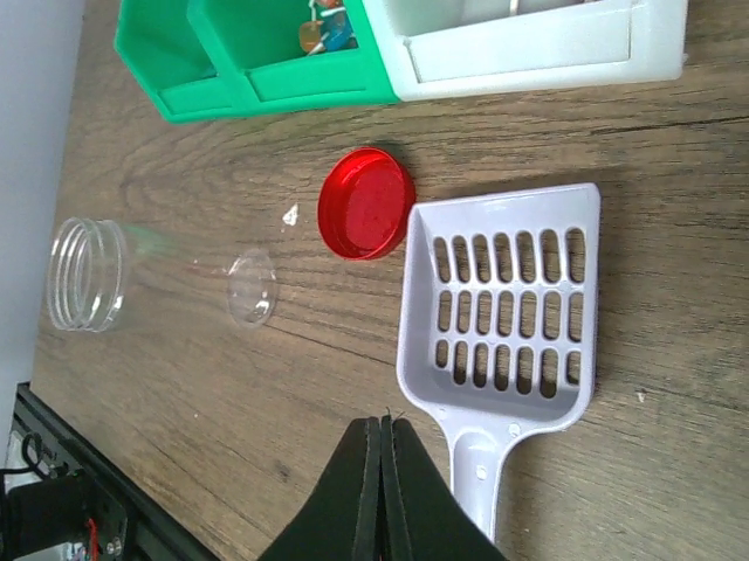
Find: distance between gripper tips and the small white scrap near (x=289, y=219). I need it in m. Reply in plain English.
Straight-line range from the fingertips to the small white scrap near (x=289, y=219): 0.243 meters.
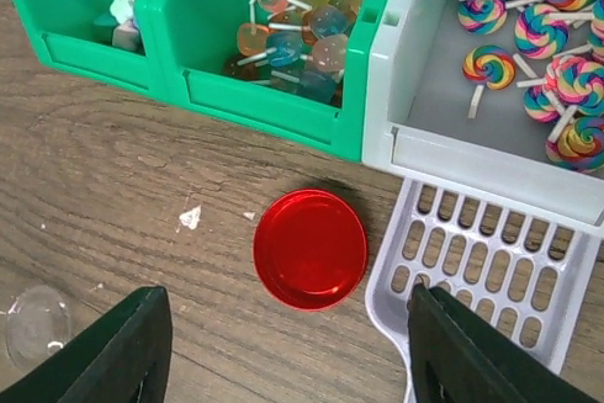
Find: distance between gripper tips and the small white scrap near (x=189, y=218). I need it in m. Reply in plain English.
Straight-line range from the fingertips to the small white scrap near (x=189, y=218): 0.220 meters.
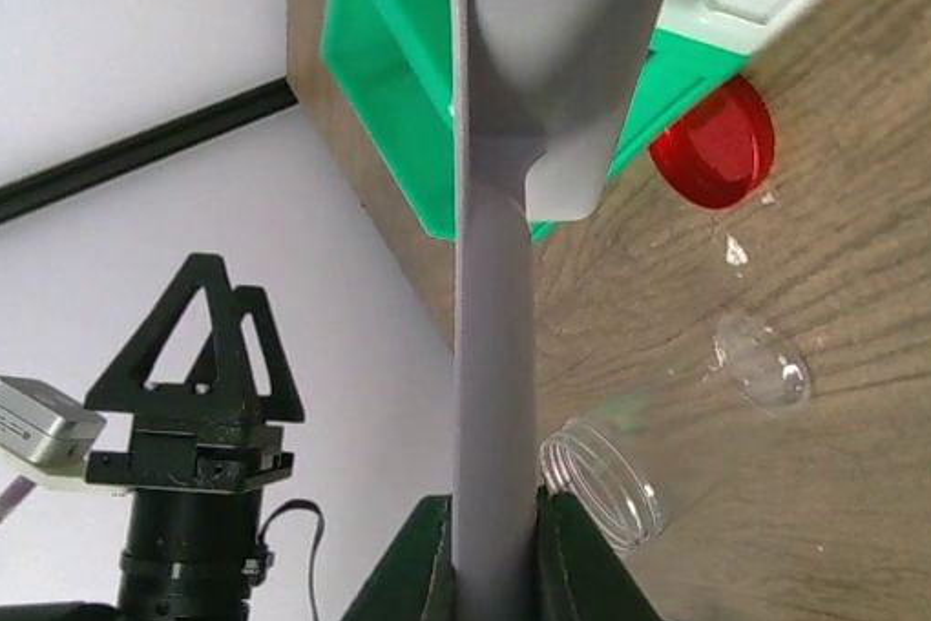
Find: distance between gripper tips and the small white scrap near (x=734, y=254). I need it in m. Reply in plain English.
Straight-line range from the fingertips to the small white scrap near (x=734, y=254): 0.279 meters.
